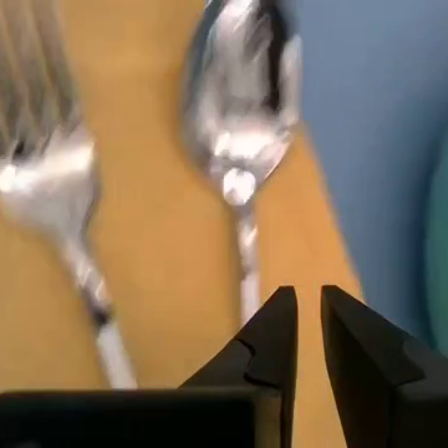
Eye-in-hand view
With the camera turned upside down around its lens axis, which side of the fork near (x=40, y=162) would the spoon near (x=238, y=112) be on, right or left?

left

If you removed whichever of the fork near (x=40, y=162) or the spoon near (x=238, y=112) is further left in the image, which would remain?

the spoon

